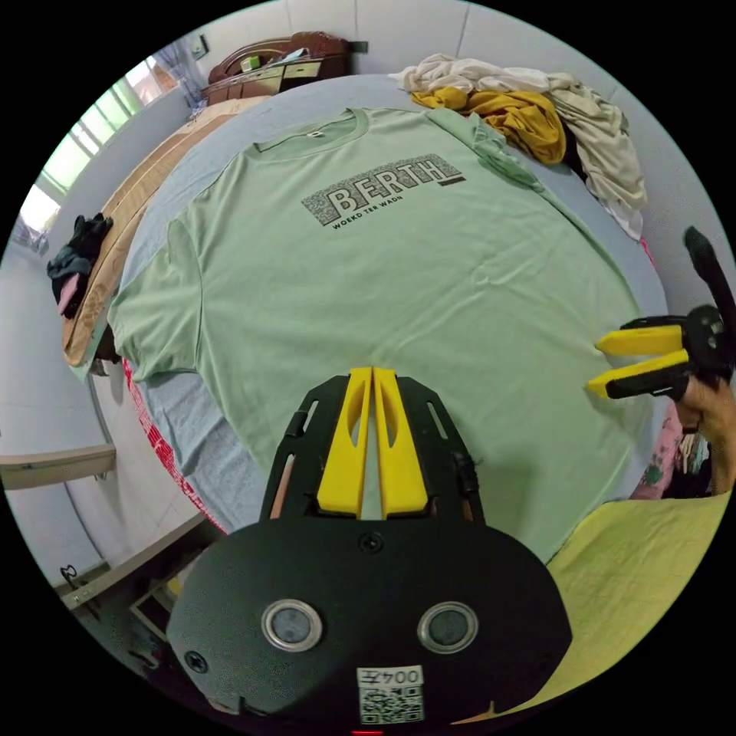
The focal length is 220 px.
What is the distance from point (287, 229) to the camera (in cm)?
18.9

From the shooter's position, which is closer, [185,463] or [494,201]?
[185,463]

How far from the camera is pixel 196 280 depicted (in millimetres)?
178

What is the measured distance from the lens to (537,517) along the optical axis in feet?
0.54

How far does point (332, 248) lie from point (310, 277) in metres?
0.04

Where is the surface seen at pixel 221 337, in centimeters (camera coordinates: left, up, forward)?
(14.1, 3.4, 17.5)

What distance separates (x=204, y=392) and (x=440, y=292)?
0.806 ft

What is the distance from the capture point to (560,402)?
17.5 centimetres

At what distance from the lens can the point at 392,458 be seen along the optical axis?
0.246ft

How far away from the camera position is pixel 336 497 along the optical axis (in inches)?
2.42

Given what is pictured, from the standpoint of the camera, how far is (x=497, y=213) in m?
0.19

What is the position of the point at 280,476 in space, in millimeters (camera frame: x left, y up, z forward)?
(31, -36, 67)

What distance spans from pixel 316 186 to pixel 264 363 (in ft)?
0.71

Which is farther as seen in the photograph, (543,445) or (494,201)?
(494,201)

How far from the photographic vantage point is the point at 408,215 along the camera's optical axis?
7.52 inches

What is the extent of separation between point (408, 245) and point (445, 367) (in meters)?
0.12

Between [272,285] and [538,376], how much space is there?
27.4 centimetres

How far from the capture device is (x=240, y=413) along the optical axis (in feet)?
0.56

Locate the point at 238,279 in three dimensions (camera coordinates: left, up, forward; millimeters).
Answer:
(132, 95, 182)

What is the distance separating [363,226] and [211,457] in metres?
0.28
